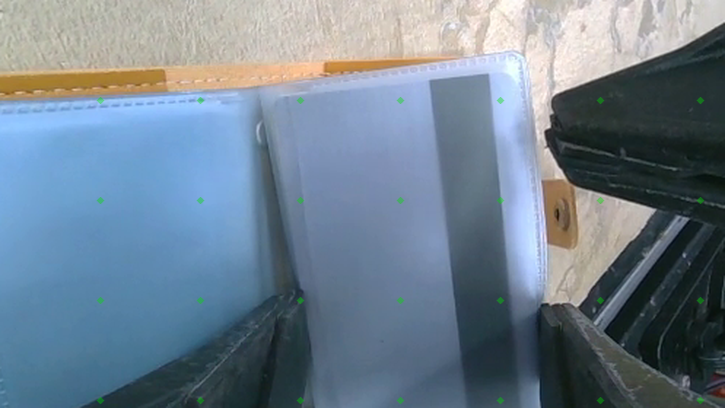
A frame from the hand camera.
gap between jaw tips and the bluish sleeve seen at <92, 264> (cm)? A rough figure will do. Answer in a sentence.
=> The gap from the gripper tips to the bluish sleeve seen at <92, 264> is around 7 centimetres.
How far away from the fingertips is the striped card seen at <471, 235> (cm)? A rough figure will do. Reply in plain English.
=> Distance from the fingertips to the striped card seen at <471, 235>: 2 centimetres.
